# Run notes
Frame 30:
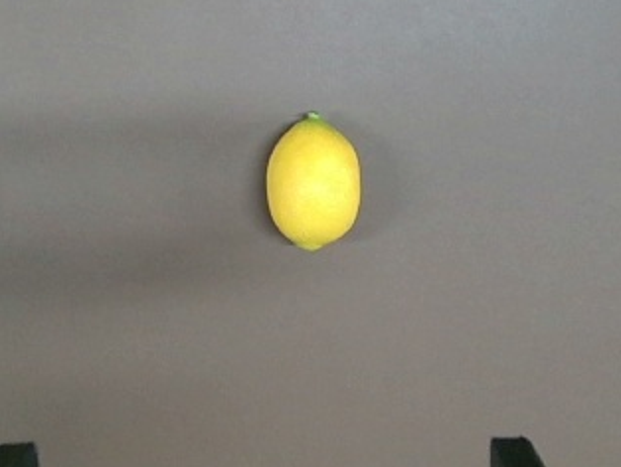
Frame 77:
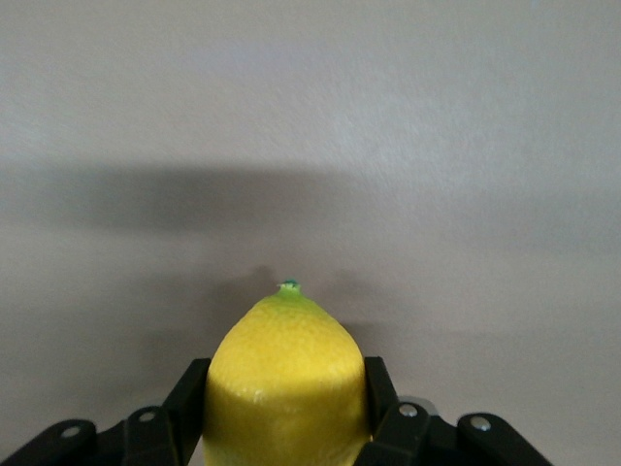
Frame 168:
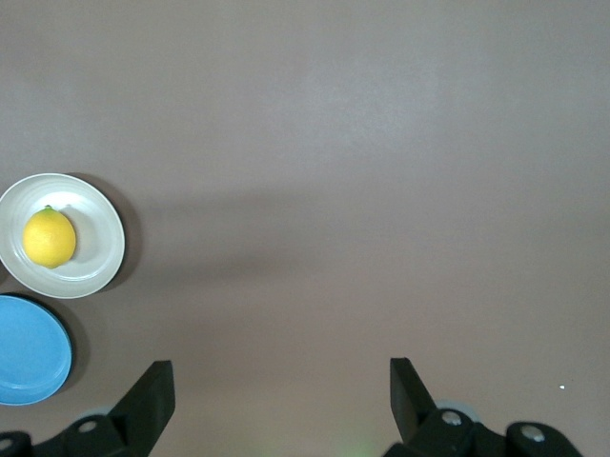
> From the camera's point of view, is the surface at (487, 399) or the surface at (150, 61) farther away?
surface at (487, 399)
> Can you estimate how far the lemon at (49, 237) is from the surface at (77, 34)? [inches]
12
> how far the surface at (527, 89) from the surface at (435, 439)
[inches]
24
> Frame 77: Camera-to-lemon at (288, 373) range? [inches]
5
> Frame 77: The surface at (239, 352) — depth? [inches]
5
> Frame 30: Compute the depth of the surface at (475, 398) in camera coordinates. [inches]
24
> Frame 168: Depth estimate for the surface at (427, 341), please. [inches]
25
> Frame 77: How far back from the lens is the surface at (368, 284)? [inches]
7
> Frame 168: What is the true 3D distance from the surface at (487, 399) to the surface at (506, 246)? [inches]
11
